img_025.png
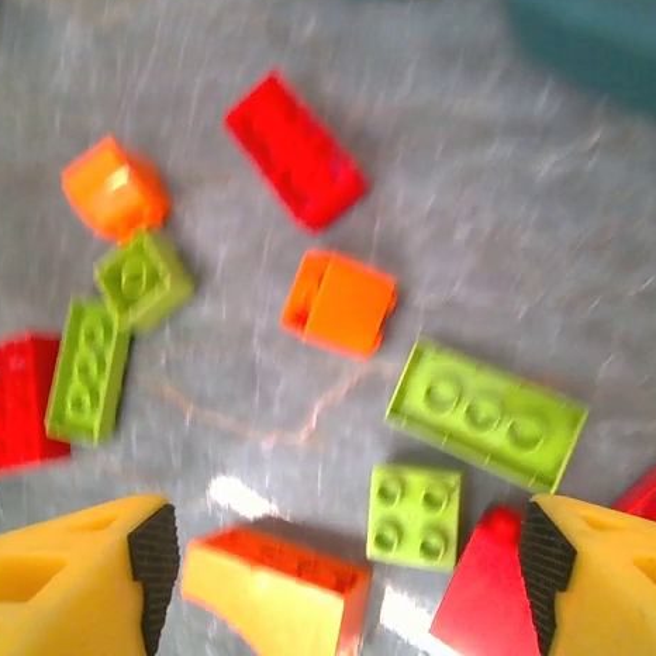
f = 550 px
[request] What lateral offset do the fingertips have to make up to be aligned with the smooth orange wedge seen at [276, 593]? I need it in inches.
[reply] left: 1.0
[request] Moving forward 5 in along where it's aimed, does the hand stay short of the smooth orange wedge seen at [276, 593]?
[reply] nope
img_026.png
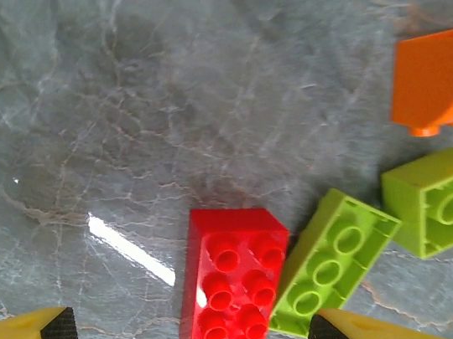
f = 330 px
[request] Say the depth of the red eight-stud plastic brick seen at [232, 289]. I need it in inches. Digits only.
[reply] 4.7
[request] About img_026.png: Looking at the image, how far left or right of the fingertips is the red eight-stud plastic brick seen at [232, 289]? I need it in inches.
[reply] right: 0.6
